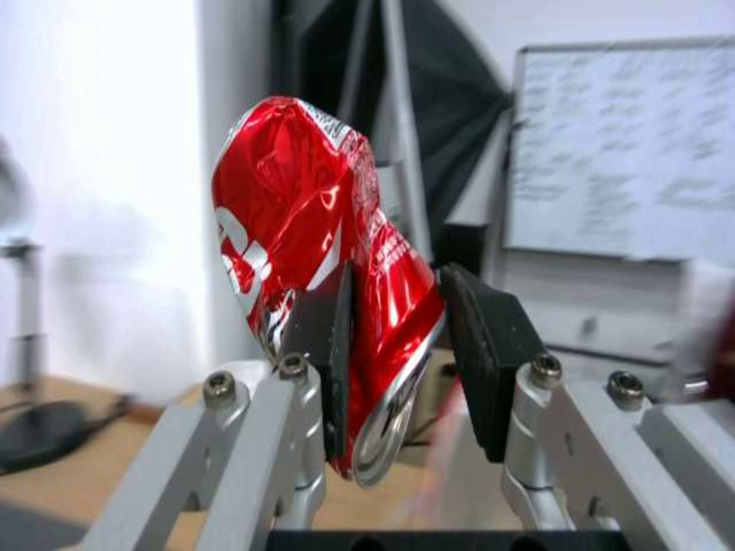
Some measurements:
* **the spot at (560, 314) camera depth (meters):** 2.4
* **can position in the image:** (306, 190)
* **depth to the spot at (605, 95) (meters):** 2.0
